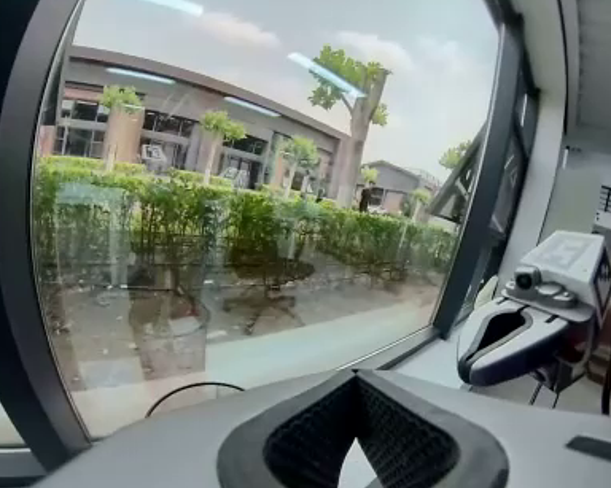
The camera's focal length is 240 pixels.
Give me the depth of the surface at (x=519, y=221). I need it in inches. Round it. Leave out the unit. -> 50
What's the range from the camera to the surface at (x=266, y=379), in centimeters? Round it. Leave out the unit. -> 60
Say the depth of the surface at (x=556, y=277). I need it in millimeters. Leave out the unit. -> 148
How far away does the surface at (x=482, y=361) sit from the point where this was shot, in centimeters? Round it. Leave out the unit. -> 14
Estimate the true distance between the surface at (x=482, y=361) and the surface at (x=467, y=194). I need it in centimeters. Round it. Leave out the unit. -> 104
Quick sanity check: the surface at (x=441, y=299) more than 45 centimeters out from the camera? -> yes
